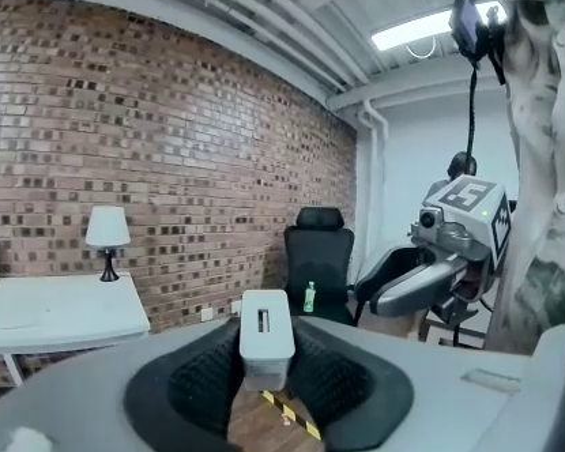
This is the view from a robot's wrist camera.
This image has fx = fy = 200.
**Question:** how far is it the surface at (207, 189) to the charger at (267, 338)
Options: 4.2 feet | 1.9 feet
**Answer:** 4.2 feet

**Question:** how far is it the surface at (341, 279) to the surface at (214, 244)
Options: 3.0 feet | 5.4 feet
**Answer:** 3.0 feet

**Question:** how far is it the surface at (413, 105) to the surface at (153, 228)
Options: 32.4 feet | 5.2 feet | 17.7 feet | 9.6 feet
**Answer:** 9.6 feet

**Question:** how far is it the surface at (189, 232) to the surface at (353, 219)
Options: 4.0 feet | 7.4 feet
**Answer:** 7.4 feet

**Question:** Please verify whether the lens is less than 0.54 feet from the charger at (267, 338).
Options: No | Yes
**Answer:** Yes

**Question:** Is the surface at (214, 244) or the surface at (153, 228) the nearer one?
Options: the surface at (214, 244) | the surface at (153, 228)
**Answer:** the surface at (153, 228)

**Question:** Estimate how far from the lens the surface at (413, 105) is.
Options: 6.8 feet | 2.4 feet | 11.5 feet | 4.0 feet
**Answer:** 6.8 feet

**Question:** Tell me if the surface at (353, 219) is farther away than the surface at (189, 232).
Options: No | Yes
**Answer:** Yes

